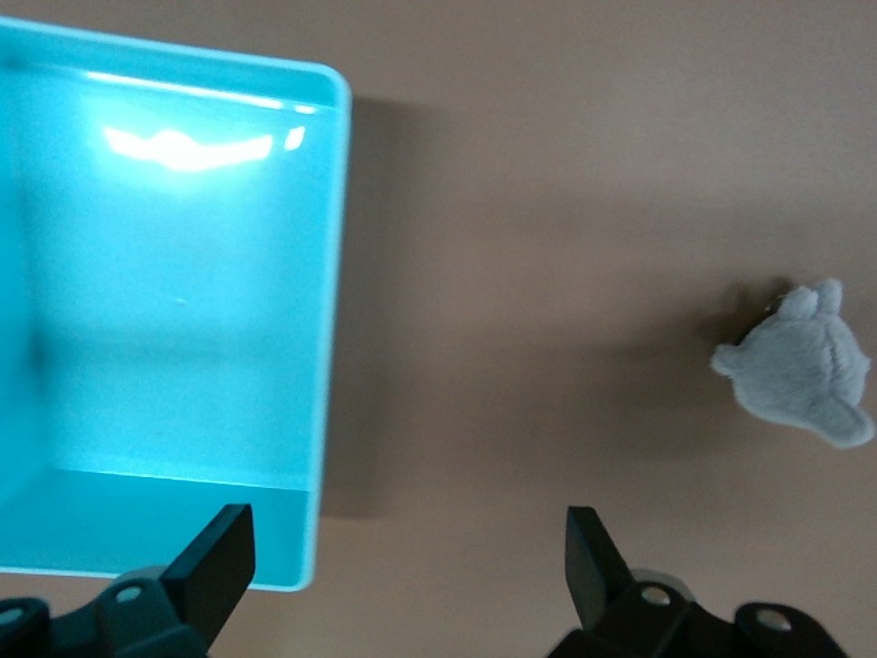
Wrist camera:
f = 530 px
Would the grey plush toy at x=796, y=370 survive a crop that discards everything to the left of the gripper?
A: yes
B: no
A
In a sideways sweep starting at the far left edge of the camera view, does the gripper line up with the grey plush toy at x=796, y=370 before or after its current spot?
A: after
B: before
A
